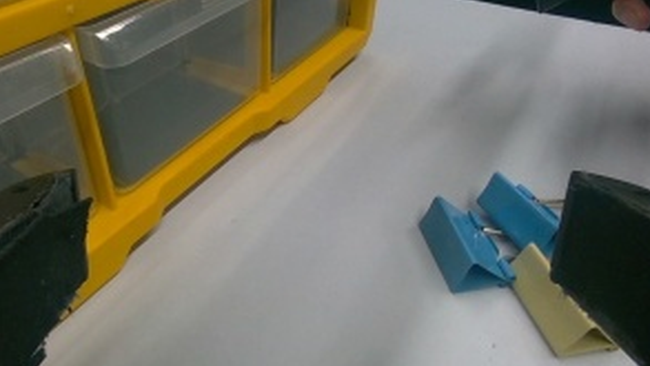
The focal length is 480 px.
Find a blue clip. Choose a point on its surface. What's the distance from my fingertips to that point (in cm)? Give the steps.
Where the fingertips would meet: pixel (315, 187), depth ~ 11.4 cm
Blue clip: pixel (466, 251), depth ~ 20.1 cm
Ahead = object depth - fingertip depth = 20.1 - 11.4 = 8.7 cm
Right of the fingertips ~ 7.1 cm
Down from the fingertips ~ 3.3 cm
Total distance = sqrt(ahead**2 + right**2 + down**2) = sqrt(8.7**2 + 7.1**2 + 3.3**2) = 11.7 cm
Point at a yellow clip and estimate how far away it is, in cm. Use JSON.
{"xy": [573, 336], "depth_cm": 17.9}
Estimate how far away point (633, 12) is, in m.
0.265
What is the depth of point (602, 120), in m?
0.321
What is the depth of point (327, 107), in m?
0.327
